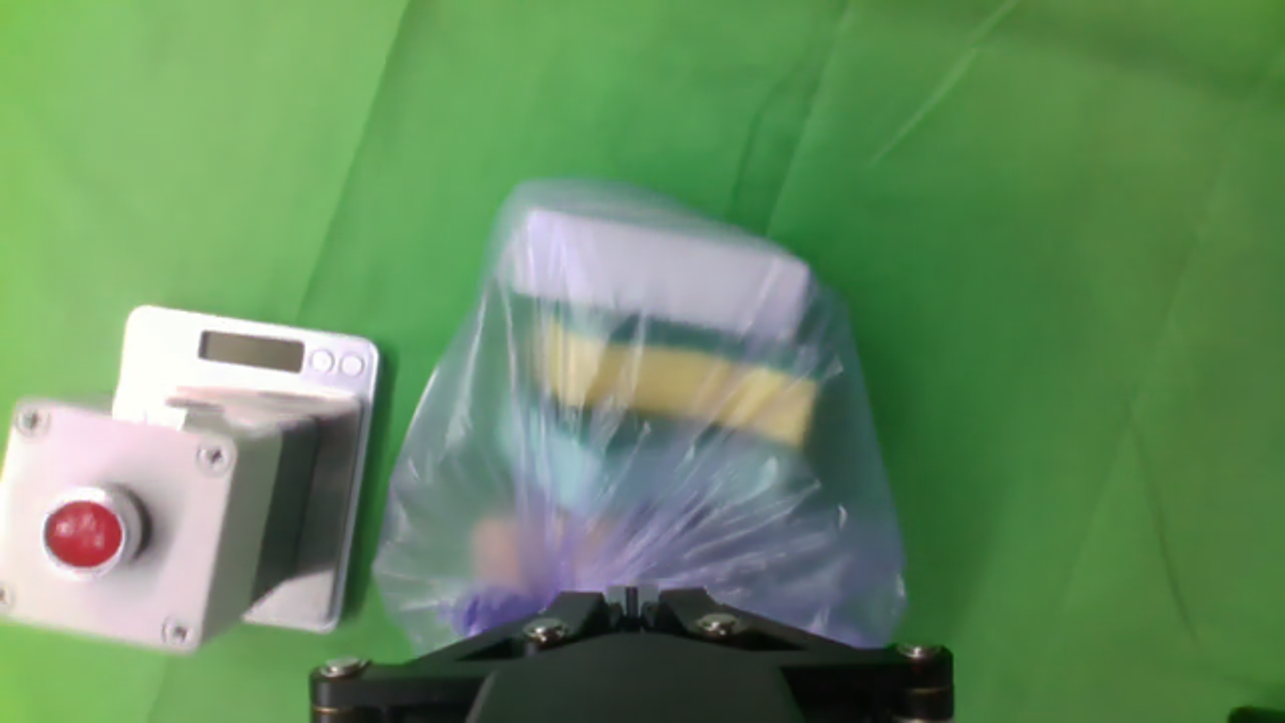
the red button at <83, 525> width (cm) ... 2.4
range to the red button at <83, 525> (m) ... 0.283
